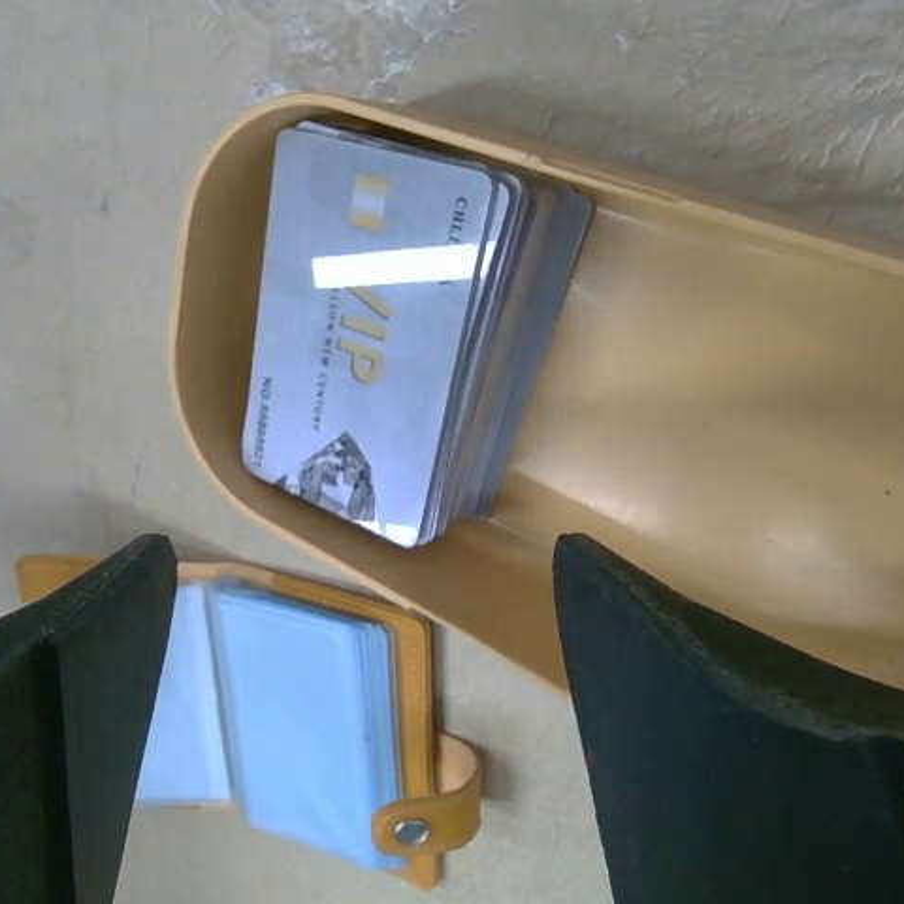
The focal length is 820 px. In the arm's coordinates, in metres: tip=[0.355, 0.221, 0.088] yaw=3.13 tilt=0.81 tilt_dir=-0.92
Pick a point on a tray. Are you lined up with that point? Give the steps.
Tray: pixel (829, 428)
Where the gripper would land, going straight down: (501, 468)
Offset right in the picture ≈ 0.068 m
Offset up in the picture ≈ 0.016 m
Picture right, in the arm's axes = (cos(yaw), sin(yaw)) = (cos(3.13), sin(3.13)) = (-1.000, 0.012)
Picture up, in the arm's axes = (-sin(yaw), cos(yaw)) = (-0.012, -1.000)
Move = offset right · picture right + offset up · picture up = 0.068 · (-1.000, 0.012) + 0.016 · (-0.012, -1.000) = (-0.068, -0.015) m
New position = tip + move = (0.355, 0.221) + (-0.068, -0.015) = (0.287, 0.206) m
Length of the move = √((-0.068)² + (-0.015)²) = 0.070 m
Lined up (within 0.02 m)? 0.070 ≥ 0.02, so no
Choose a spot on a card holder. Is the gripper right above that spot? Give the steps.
Card holder: pixel (419, 827)
Where the gripper would land, going straight down: (501, 468)
Offset right in the picture ≈ -0.016 m
Offset up in the picture ≈ -0.106 m
Picture right, in the arm's axes = (cos(yaw), sin(yaw)) = (cos(3.13), sin(3.13)) = (-1.000, 0.012)
Picture up, in the arm's axes = (-sin(yaw), cos(yaw)) = (-0.012, -1.000)
Move = offset right · picture right + offset up · picture up = -0.016 · (-1.000, 0.012) + (-0.106) · (-0.012, -1.000) = (0.017, 0.106) m
New position = tip + move = (0.355, 0.221) + (0.017, 0.106) = (0.372, 0.327) m
Length of the move = √(0.017² + 0.106²) = 0.107 m
Lined up (within 0.02 m)? 0.107 ≥ 0.02, so no
